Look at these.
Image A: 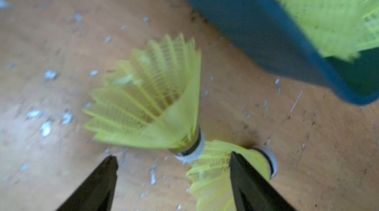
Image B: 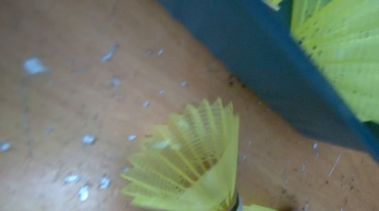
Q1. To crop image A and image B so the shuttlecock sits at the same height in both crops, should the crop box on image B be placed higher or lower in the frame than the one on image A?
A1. lower

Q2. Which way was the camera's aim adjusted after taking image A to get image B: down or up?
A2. up

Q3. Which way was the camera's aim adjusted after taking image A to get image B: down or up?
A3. up

